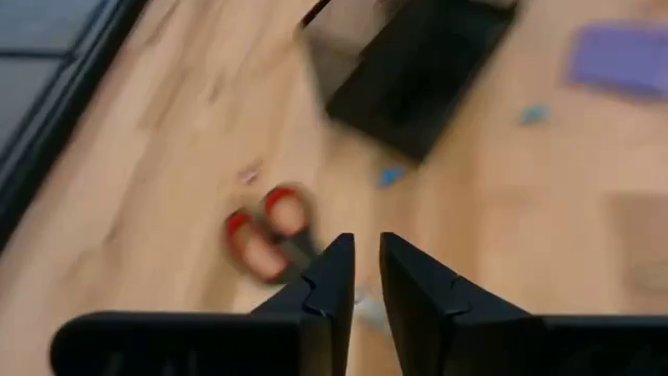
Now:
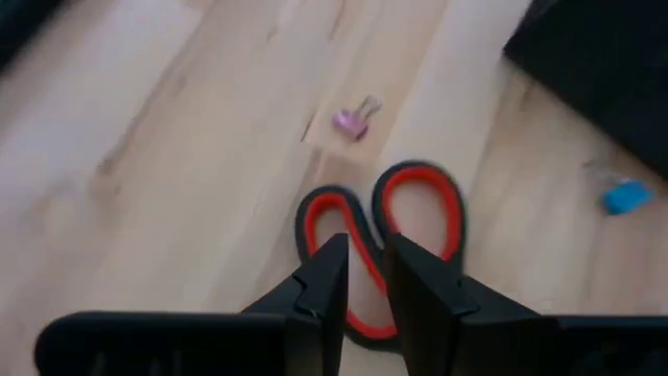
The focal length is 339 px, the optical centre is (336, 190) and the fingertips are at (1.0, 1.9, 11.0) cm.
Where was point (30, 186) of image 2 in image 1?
[66, 259]
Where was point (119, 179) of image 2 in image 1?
[119, 241]
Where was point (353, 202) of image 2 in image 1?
[253, 216]
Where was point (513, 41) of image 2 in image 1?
[330, 104]
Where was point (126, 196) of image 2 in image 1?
[126, 251]
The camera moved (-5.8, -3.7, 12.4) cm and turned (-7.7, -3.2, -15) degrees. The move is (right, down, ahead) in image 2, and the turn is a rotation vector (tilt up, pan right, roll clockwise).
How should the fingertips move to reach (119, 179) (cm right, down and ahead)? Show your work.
In image 1: (119, 241)
Lens distortion: small
With the camera's turn undone = (119, 241) rotated by (7.7, 3.2, 15) degrees = (145, 141)
Disparity in y = 141 − 179 = -38 px
Pixels from centre = 141 − 190 = -49 px
Depth = (focal length × move down − pixels from centre × move ahead) / disparity = (339 × (-3.7) − (-49) × 12.4) / (-38) = (-1254.3 − (-607.6)) / (-38) = -646.7 / (-38) = 17.0 cm
Right of the camera = (x − centre x) × depth / focal length = (119 − 336) × 17.0 / 339 = -10.9 cm
Down from the camera = (y − centre y) × depth / focal length = (179 − 190) × 17.0 / 339 = -0.6 cm
From the fingertips = (right, down, depth) − fingertips = (-10.9, -0.6, 17.0) − (1.0, 1.9, 11.0) = (-11.9, -2.5, 6.0) cm
Between the fingers? no
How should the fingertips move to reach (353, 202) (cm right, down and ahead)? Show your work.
In image 1: (253, 216)
Lens distortion: small
With the camera's turn undone = (253, 216) rotated by (7.7, 3.2, 15) degrees = (274, 151)
Disparity in x = 274 − 353 = -79 px
Pixels from centre = 274 − 336 = -62 px
Depth = (focal length × move right − pixels from centre × move ahead) / disparity = (339 × (-5.8) − (-62) × 12.4) / (-79) = (-1966.2 − (-768.8)) / (-79) = -1197.4 / (-79) = 15.2 cm
Right of the camera = (x − centre x) × depth / focal length = (353 − 336) × 15.2 / 339 = 0.8 cm
Down from the camera = (y − centre y) × depth / focal length = (202 − 190) × 15.2 / 339 = 0.5 cm
From the fingertips = (right, down, depth) − fingertips = (0.8, 0.5, 15.2) − (1.0, 1.9, 11.0) = (-0.2, -1.4, 4.2) cm
Between the fingers? no
